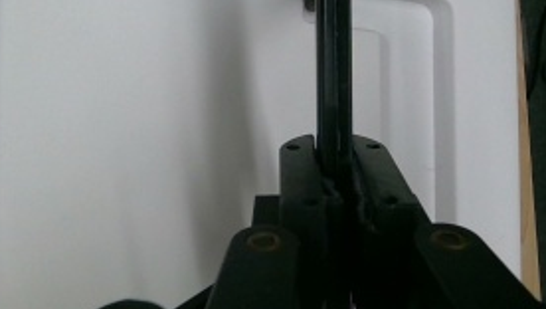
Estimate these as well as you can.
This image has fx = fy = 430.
Query: depth of the surface at column 333, row 131
Tell me briefly.
Result: Roughly 3.6 inches from the viewpoint.
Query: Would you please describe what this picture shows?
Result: A black gripper with a dark, shiny, rod-like shape extending from between its jaws is seen above a smooth white surface with a recessed area on the right, with a strip of light wood along the right edge.
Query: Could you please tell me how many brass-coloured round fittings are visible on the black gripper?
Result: Two brass-coloured fittings.
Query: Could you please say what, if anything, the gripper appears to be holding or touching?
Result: There is a dark, shiny, rod-like shape between the jaws, but it's unclear whether it is a held object or part of the gripper.
